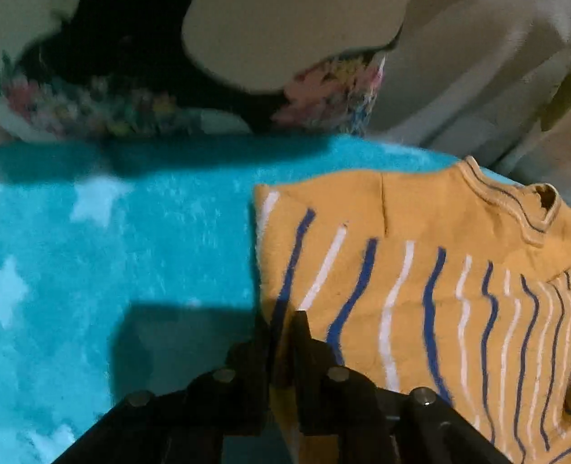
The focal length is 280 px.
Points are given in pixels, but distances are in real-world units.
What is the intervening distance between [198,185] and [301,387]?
131 millimetres

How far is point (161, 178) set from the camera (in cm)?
16.1

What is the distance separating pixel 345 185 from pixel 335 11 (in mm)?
94

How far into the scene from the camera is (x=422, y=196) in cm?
15.7

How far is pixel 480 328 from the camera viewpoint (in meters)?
0.117

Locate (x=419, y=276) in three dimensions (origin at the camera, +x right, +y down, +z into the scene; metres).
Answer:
(0.069, 0.022, 0.130)

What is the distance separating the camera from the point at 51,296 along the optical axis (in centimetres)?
11.8

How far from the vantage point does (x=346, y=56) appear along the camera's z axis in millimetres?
125

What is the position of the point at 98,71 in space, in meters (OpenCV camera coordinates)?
(-0.086, -0.077, 0.091)

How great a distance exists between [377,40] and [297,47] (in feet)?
0.151

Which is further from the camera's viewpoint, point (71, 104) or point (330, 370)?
point (71, 104)

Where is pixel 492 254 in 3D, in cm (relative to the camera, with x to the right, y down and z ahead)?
(12.9, 1.2, 13.7)

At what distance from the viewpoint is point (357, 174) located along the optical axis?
158 mm

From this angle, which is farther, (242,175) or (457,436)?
(242,175)

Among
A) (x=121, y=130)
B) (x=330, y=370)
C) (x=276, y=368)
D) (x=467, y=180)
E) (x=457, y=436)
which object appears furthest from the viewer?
(x=467, y=180)

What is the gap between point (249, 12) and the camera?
0.274ft

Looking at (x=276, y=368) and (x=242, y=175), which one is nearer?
(x=276, y=368)

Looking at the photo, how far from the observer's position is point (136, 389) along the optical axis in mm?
105

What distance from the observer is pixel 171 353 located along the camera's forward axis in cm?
11.7

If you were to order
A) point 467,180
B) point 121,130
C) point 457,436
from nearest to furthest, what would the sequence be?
point 457,436 < point 121,130 < point 467,180

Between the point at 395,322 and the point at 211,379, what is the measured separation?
0.088 m

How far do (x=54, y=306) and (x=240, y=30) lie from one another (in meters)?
0.172

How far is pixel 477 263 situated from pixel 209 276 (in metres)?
0.152
